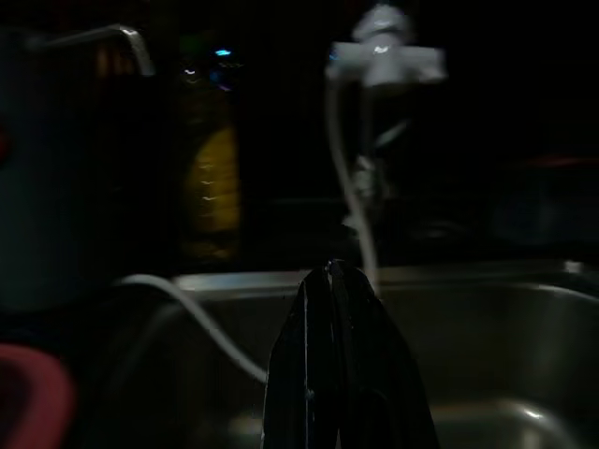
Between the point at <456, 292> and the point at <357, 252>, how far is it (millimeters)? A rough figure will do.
127

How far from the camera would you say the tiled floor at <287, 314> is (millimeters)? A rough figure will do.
Not in this picture.

